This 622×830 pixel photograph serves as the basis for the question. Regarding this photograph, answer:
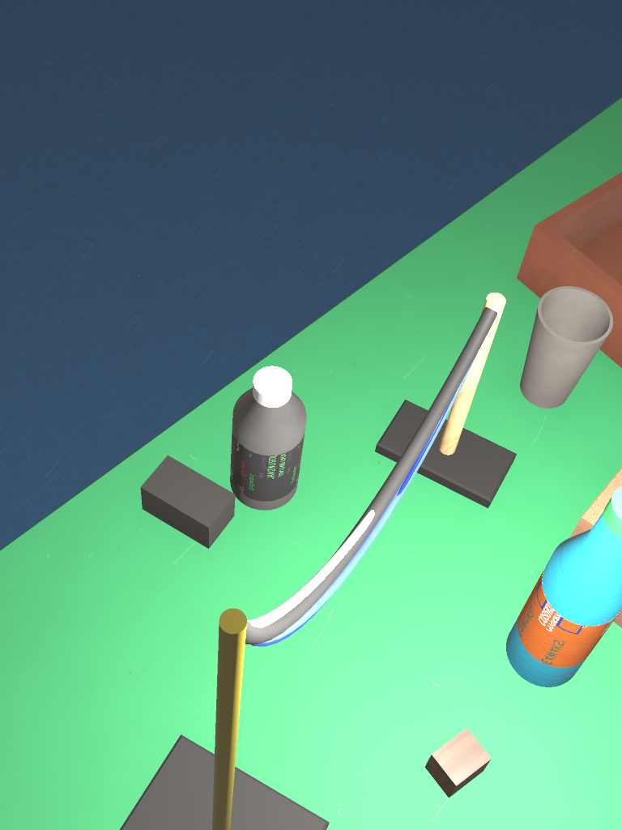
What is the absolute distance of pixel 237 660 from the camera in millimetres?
514

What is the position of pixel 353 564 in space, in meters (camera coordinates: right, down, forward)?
(0.029, 0.102, 0.757)

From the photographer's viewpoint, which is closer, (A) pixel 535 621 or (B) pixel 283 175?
(A) pixel 535 621

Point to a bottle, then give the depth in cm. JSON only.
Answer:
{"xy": [267, 441], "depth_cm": 86.4}

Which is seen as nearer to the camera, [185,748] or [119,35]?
[185,748]

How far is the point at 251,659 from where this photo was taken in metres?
0.869

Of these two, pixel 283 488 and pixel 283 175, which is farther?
pixel 283 175

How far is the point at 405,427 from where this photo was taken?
990mm

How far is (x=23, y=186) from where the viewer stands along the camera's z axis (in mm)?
1997

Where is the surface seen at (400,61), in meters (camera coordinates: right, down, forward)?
(0.184, -0.727, 2.289)

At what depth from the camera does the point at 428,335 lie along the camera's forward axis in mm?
1073

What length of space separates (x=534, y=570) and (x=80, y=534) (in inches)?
14.96

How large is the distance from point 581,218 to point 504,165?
1072 millimetres

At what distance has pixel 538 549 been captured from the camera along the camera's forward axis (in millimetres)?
947

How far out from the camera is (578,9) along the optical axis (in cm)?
244.4

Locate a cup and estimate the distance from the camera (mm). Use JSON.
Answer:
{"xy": [558, 354], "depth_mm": 960}

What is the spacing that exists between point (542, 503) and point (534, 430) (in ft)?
0.253

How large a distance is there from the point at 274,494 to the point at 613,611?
0.295 m

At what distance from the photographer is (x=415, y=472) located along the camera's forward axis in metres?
0.830
